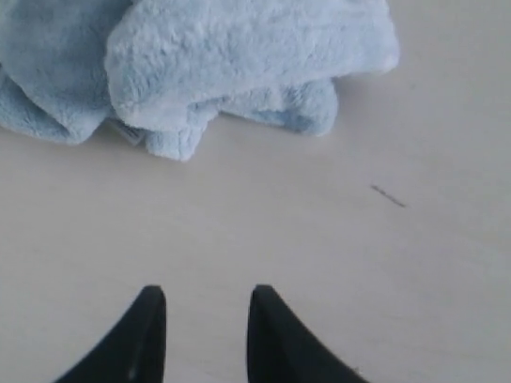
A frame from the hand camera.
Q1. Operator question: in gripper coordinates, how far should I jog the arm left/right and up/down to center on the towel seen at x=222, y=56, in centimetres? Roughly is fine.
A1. 1 centimetre to the right and 6 centimetres up.

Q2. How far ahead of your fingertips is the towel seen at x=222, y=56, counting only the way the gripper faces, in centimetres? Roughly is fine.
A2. 7 centimetres.

